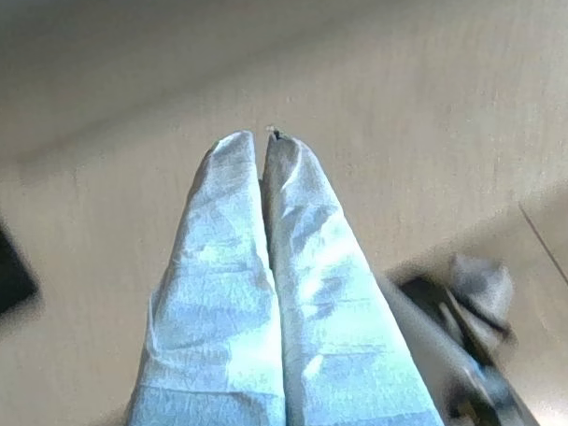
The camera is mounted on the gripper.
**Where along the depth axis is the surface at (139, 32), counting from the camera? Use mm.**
Maybe 360 millimeters.

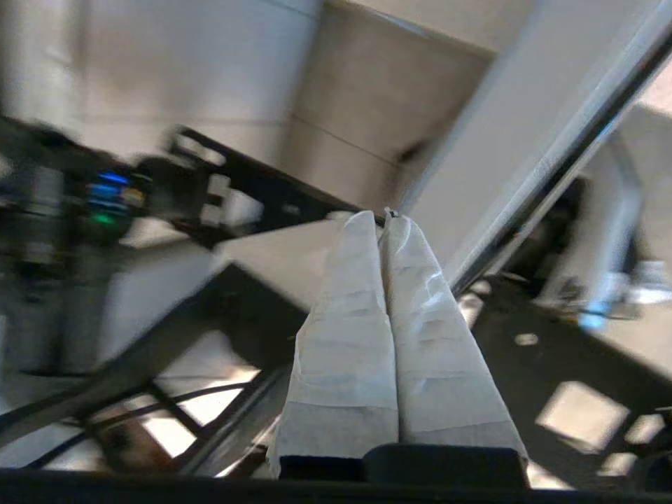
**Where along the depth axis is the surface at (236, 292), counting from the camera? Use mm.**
Maybe 323 millimeters.

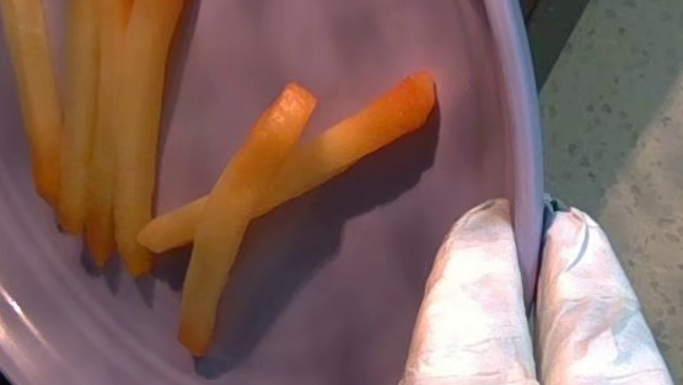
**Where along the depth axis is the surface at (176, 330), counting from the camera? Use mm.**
Maybe 204 millimeters.

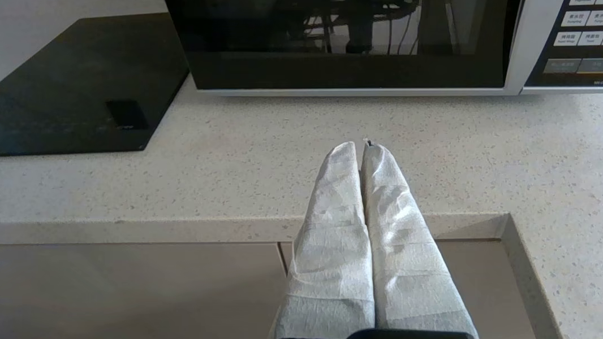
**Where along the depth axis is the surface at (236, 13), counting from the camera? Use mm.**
Maybe 411 millimeters.

